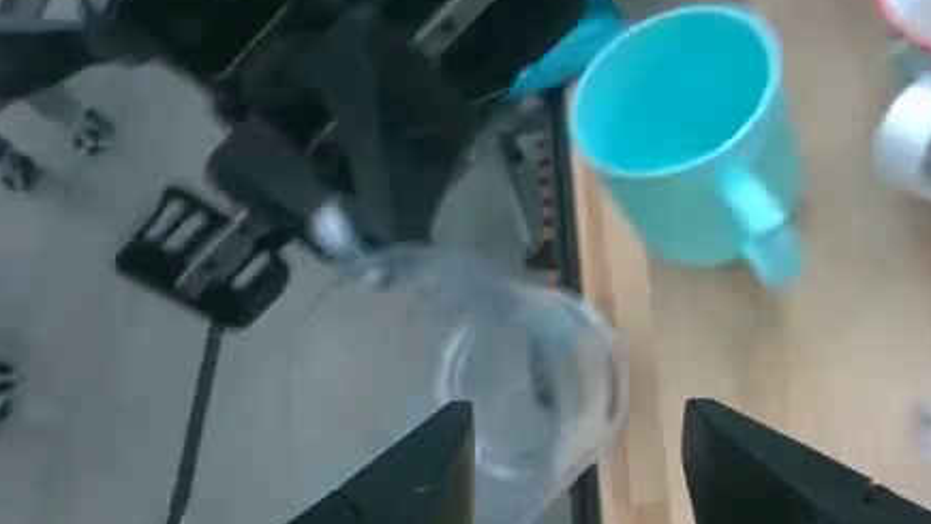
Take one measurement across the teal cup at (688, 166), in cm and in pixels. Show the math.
Actual size ~ 10.9 cm
Edge pixels: (662, 13), (706, 266)
Apparent size = sqrt((706 - 662)**2 + (266 - 13)**2) = 257 px
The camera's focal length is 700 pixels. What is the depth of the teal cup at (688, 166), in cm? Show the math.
Depth = focal length * actual size / apparent size = 700 * 10.9 / 257 = 29.7 cm
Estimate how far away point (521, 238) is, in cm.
168.2
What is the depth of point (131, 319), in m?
2.40
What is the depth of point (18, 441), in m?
2.40
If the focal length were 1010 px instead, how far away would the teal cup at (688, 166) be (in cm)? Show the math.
Depth = focal length * actual size / apparent size = 1010 * 10.9 / 257 = 42.8 cm
